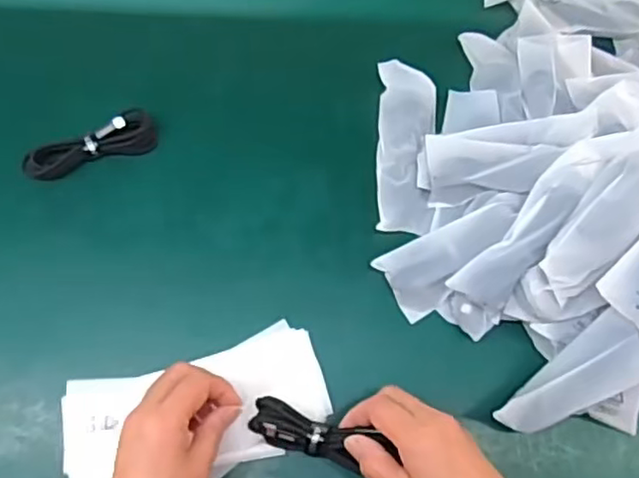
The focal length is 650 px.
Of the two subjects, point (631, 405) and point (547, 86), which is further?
point (547, 86)

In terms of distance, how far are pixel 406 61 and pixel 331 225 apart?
16.5 cm

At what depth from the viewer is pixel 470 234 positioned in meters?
0.516

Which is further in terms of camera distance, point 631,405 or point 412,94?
point 412,94

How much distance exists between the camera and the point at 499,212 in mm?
513

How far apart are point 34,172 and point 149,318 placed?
0.524ft

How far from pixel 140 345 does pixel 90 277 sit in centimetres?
7.2

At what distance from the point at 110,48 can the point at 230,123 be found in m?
0.135

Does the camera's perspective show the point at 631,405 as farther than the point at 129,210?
No

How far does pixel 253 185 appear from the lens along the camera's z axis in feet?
1.873

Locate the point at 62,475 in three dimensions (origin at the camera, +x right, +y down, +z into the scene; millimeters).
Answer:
(-196, 181, 490)

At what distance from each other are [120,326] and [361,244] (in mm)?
214

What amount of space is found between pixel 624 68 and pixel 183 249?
0.418 m

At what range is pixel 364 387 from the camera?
53.5 centimetres

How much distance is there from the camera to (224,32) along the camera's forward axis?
607 millimetres

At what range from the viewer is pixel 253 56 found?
59.6cm

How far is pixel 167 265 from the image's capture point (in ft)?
1.827

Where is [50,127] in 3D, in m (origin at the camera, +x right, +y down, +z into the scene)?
(-0.235, -0.098, 0.565)

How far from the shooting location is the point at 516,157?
1.740 feet

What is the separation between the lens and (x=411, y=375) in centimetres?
53.7

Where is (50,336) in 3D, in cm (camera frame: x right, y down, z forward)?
(-22.0, 8.0, 52.7)
